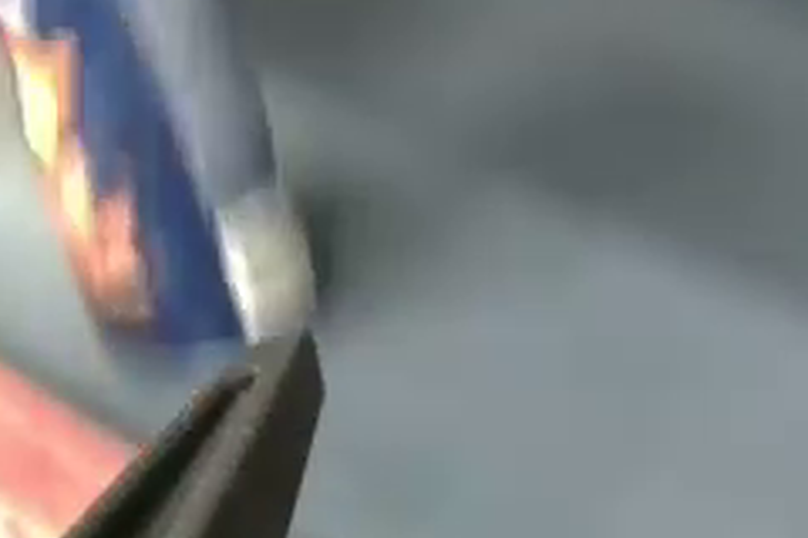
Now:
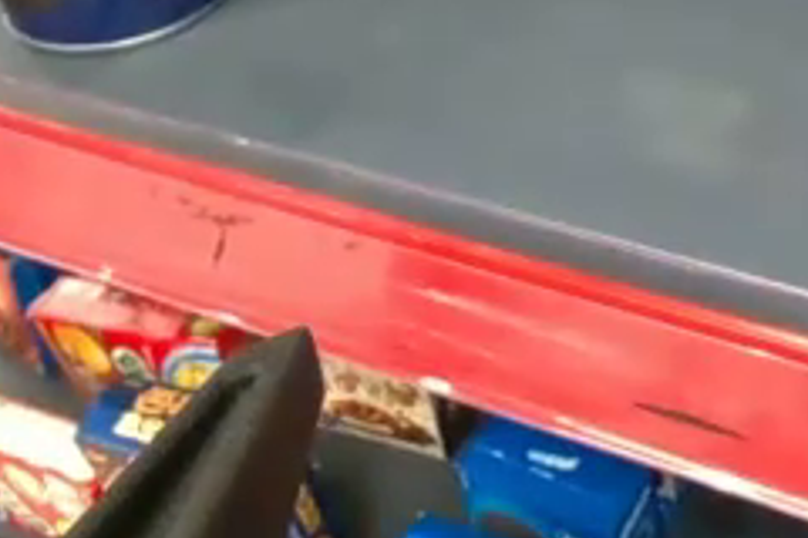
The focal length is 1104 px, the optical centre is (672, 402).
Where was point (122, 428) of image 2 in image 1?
out of view
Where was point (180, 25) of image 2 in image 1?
hidden
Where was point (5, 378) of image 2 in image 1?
hidden
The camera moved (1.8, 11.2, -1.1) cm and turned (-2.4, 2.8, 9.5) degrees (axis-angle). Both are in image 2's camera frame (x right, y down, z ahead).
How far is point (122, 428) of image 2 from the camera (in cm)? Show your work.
Match in image 1: out of view, so can't triangulate
Depth by eye ≈ 58.4 cm
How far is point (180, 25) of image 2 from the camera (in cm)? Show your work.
Match in image 1: hidden, so can't triangulate
Depth by eye ≈ 33.1 cm
